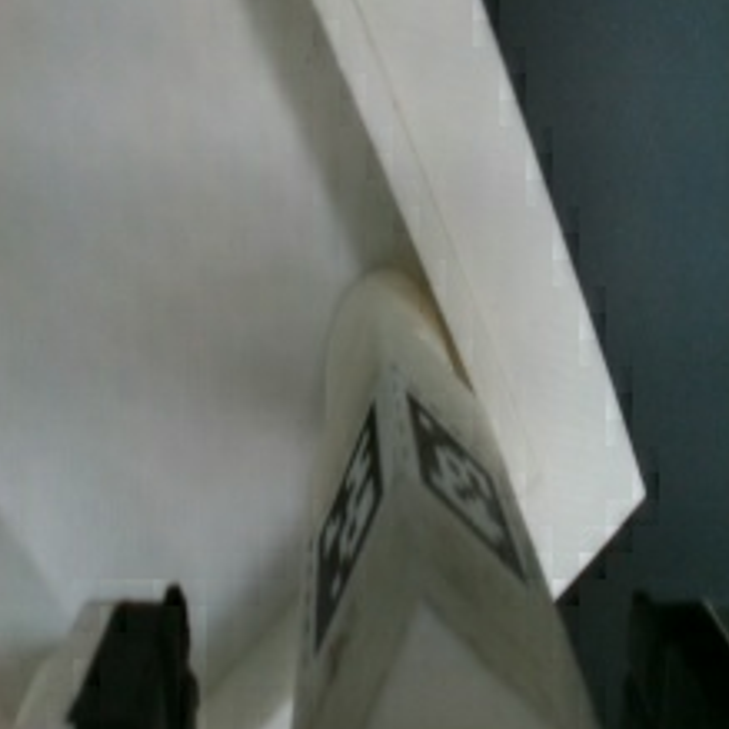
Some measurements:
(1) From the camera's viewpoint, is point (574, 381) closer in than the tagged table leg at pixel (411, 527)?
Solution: No
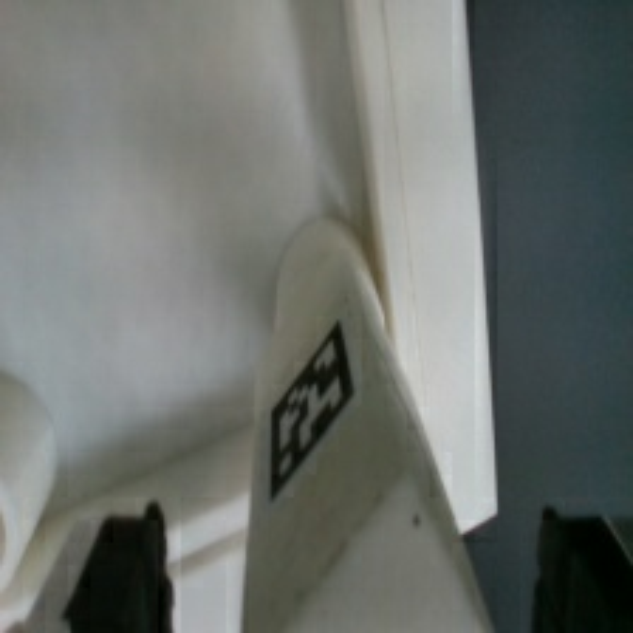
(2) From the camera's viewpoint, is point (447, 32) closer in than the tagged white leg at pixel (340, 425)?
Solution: No
